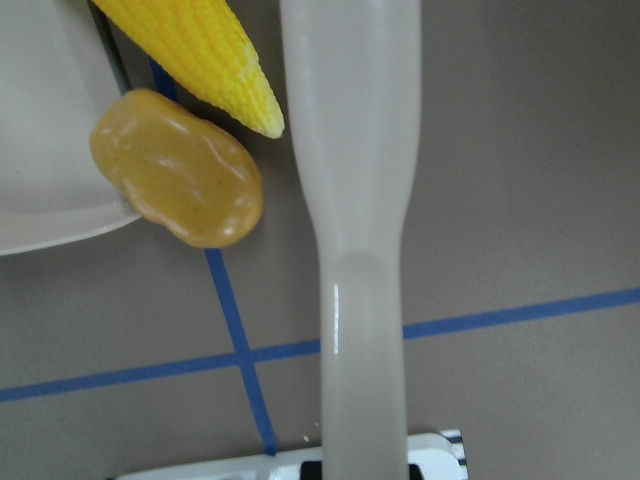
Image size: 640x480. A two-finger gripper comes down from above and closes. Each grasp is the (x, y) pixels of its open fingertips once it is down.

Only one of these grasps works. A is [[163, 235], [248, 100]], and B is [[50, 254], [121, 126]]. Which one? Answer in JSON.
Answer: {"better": "A", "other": "finger_hits_object"}

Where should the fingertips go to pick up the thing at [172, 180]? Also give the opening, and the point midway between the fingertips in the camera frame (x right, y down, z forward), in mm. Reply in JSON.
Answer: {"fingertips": [[149, 227], [224, 85]], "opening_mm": 89, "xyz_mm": [-72, -42, 246]}

